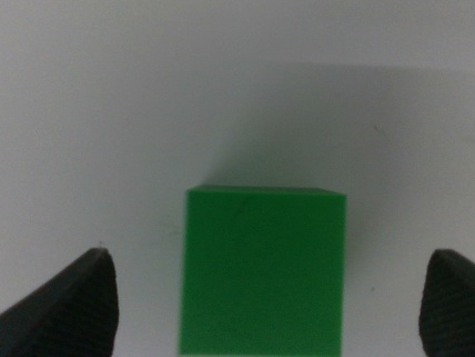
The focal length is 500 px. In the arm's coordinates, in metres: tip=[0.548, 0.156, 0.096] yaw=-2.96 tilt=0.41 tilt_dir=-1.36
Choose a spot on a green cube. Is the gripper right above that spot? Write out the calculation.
Green cube: pixel (264, 270)
Where the gripper would land: (264, 265)
Gap right in the picture ≈ 0.000 m
Gap up in the picture ≈ -0.001 m
Picture right, in the arm's axes = (cos(yaw), sin(yaw)) = (cos(-2.96), sin(-2.96)) = (-0.984, -0.181)
Picture up, in the arm's axes = (-sin(yaw), cos(yaw)) = (0.181, -0.984)
Move = gap right × picture right + gap up × picture up = 0.000 × (-0.984, -0.181) + (-0.001) × (0.181, -0.984) = (0.000, 0.001) m
Target = tip + move = (0.548, 0.156) + (0.000, 0.001) = (0.548, 0.157) m
Length of the move = √(0.000² + 0.001²) = 0.001 m
Lined up (within 0.02 m)? 0.001 < 0.02, so yes
